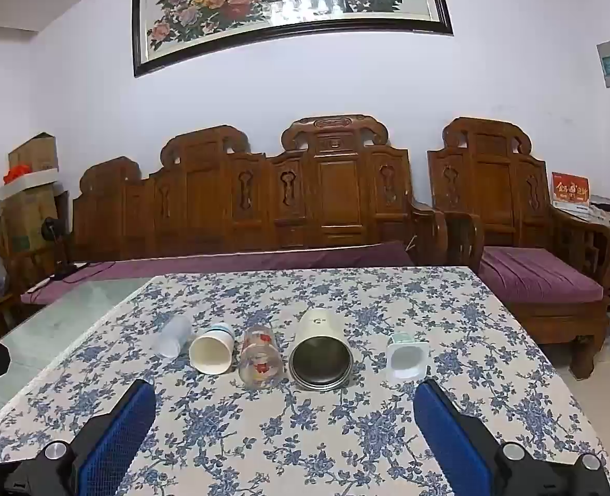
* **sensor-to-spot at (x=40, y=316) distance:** 75cm.
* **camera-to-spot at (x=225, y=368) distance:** 47cm.
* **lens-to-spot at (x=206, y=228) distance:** 165cm.
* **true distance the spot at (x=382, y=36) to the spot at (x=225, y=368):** 170cm.
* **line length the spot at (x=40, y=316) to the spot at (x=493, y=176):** 201cm.
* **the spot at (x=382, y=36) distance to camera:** 138cm.
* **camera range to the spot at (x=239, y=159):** 161cm.
